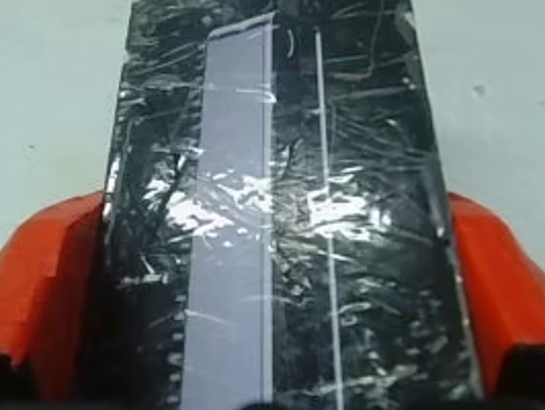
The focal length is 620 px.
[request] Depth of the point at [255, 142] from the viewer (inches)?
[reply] 4.6 inches
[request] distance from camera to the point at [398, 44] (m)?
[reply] 0.123 meters
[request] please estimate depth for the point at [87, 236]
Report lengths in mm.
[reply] 106 millimeters
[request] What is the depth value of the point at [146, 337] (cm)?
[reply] 9.6 centimeters
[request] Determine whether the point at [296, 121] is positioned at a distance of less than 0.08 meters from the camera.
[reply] no
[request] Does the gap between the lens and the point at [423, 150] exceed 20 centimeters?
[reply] no
